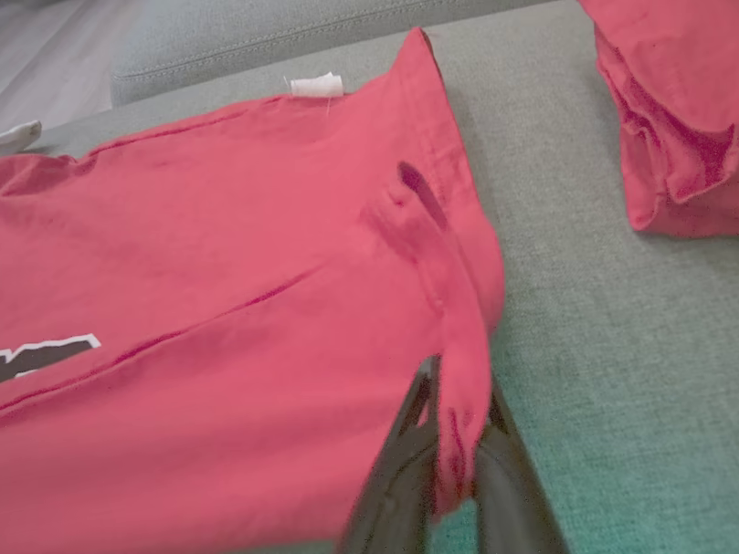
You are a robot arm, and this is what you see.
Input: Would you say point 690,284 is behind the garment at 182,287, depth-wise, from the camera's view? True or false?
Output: false
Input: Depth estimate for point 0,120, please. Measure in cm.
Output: 153.3 cm
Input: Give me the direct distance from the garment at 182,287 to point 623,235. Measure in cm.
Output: 16.5 cm
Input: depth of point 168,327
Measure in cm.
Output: 16.9 cm
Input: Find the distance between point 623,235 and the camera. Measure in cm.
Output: 15.3 cm
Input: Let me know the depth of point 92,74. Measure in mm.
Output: 1586 mm
